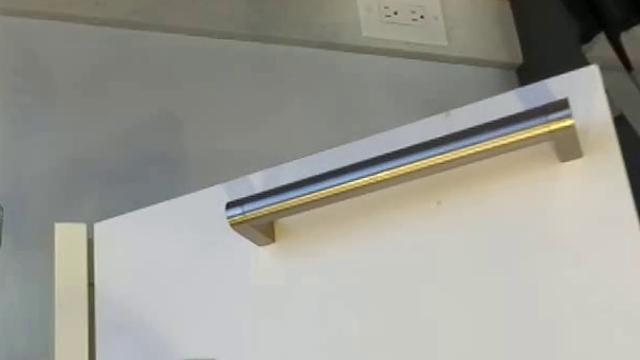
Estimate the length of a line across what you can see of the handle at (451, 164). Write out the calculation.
Actual span ≈ 16.9 cm
Edges: (236, 231), (575, 127)
Span in the image = √((575 − 236)² + (231 − 127)²) = 355 px
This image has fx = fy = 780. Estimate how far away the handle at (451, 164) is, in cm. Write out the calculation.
Depth = focal length × actual span / span in the image = 780 × 16.9 / 355 = 37.1 cm
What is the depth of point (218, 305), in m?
0.430
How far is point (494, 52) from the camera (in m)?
1.104
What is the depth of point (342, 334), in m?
0.395
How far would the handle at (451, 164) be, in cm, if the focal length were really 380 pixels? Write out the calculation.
Depth = focal length × actual span / span in the image = 380 × 16.9 / 355 = 18.1 cm
